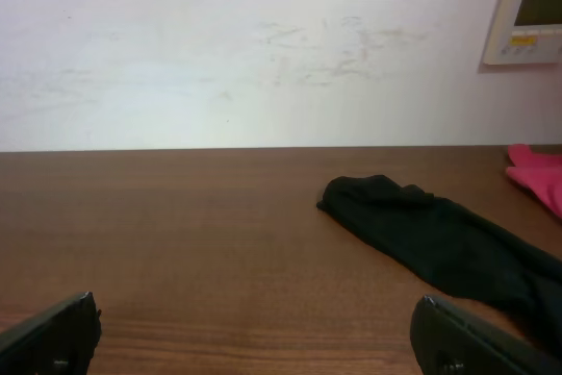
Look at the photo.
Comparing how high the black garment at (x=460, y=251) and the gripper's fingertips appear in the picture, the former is higher.
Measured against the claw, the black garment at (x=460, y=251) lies right.
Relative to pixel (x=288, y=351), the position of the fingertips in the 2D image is higher.
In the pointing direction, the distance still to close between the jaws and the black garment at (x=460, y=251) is 210 millimetres.
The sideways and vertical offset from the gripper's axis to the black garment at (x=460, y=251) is 206 millimetres right and 128 millimetres down.
